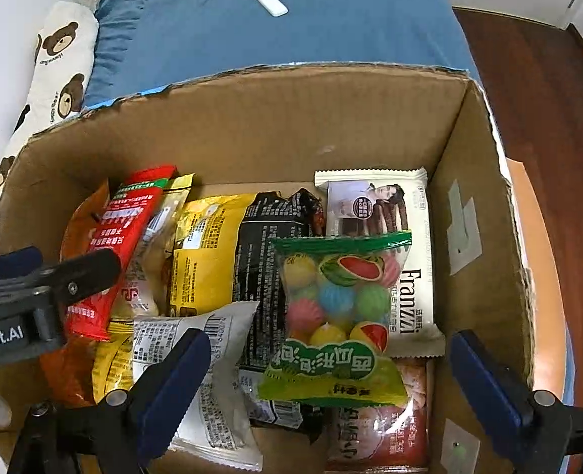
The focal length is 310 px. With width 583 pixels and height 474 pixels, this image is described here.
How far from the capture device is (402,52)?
1.917ft

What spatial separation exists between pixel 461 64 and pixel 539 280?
2.065ft

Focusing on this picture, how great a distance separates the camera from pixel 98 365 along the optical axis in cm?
16.8

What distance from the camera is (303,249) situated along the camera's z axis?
15.2cm

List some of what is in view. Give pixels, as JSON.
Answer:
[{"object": "clear candy bag", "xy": [339, 301]}]

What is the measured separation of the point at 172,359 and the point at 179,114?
0.130 meters

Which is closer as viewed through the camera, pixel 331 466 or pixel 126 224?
pixel 331 466

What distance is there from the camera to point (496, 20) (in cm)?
104.1

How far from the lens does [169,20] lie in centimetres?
76.9

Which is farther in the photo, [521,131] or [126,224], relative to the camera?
[521,131]

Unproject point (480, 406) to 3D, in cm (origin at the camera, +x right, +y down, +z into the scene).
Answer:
(5.6, 5.2, 7.2)

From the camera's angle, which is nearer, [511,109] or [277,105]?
[277,105]

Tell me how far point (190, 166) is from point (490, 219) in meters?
0.184

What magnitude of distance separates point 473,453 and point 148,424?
0.123 meters

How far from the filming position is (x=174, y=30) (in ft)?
2.471

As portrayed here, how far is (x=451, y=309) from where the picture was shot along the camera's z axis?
0.476 feet

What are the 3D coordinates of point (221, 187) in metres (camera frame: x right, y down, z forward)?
(-0.051, -0.036, 0.223)

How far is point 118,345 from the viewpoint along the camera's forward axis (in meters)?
0.171
